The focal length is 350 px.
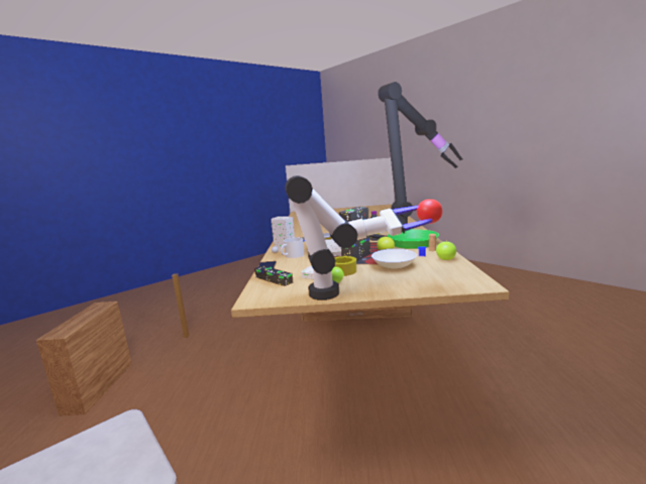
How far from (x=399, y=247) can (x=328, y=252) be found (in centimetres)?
65.1

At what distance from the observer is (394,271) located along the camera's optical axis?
4.406 ft

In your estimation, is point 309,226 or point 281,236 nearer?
point 309,226

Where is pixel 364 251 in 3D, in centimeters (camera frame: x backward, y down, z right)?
(-154.5, 4.2, 18.3)

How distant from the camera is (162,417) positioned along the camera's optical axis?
189.3 centimetres

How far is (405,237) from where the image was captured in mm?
1800

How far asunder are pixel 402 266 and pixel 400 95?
916 mm

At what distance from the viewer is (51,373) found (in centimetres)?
190.3

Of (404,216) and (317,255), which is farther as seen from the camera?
(404,216)

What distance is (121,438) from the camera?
1147 millimetres

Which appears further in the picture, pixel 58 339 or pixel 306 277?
pixel 58 339

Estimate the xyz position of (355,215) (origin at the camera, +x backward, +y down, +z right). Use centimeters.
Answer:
(-146.1, -11.1, 13.6)

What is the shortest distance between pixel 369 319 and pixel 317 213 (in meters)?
1.912

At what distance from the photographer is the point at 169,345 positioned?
265.5cm

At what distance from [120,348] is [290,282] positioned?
1.676 meters

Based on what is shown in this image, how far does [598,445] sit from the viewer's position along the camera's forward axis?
152.2 cm

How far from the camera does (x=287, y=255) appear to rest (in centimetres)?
163.7
